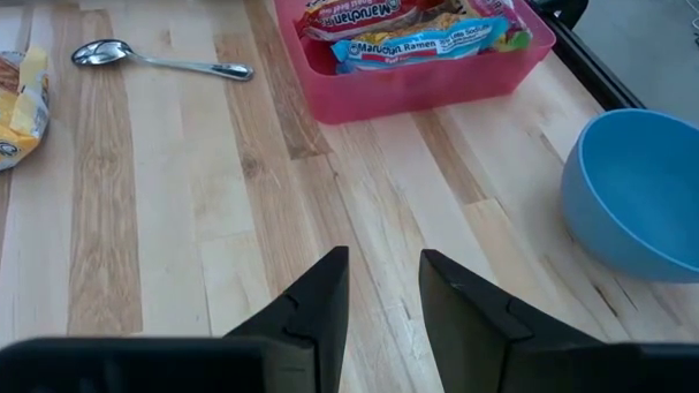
Q: Now determine: the point at [491, 371] or the point at [623, 95], which is farther from the camera? Reply in plain English.
A: The point at [623, 95].
Q: How far away from the viewer does the point at [255, 180] sit, in mm? Reply in plain English.
A: The camera is 326 mm from the point at [255, 180].
Q: Roughly how far is the point at [255, 180] from the point at [623, 95] in the actual scene, in mm? Reply in plain English.
A: About 413 mm apart.
Q: Find the depth of the point at [613, 202]. [mm] Reply in plain English.
A: Roughly 342 mm from the viewpoint.
Q: In terms of distance to the camera, which is greater: the point at [272, 83] or the point at [605, 157]? Reply in plain English.
A: The farther one is the point at [272, 83].
